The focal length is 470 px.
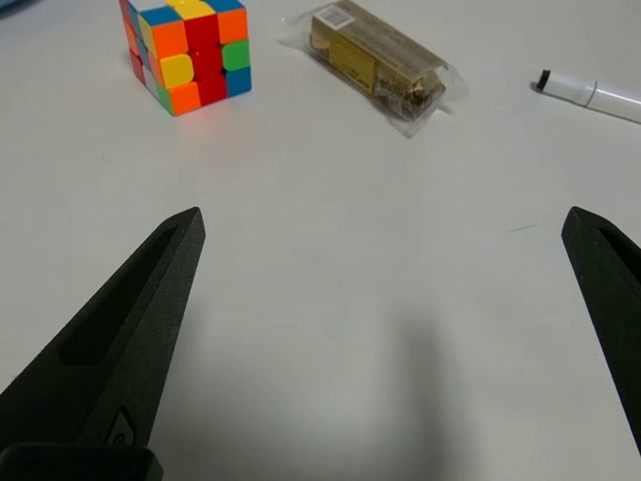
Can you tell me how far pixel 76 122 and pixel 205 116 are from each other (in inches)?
2.89

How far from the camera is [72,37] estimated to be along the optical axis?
0.340 metres

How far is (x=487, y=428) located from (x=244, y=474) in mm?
93

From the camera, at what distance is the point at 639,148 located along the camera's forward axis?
0.303 meters

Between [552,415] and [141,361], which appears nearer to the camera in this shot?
[141,361]

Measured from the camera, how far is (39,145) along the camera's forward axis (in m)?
0.266

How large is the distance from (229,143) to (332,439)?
0.574 ft

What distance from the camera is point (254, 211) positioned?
24.4 centimetres

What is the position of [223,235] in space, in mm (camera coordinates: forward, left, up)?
(233, 47, 3)

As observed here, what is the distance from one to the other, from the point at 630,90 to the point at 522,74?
85mm

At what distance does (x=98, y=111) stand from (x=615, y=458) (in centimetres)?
31.5

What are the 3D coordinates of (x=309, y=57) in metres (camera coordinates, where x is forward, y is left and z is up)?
(0.344, 0.007, 0.133)

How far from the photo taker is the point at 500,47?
377 millimetres

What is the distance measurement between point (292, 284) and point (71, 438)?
15.6 centimetres

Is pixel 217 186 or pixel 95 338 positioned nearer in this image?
pixel 95 338

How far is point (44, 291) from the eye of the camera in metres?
0.207

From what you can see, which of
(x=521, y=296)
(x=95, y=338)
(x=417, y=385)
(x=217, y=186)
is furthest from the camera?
(x=217, y=186)

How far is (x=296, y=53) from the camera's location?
1.139 ft

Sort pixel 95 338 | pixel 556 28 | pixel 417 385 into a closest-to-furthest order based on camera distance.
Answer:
pixel 95 338
pixel 417 385
pixel 556 28

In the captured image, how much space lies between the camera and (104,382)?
0.071 meters

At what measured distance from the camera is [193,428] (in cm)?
17.4

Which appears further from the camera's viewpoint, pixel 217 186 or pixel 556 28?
pixel 556 28

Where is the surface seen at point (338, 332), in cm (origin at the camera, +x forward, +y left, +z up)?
(20.3, -0.8, -3.9)
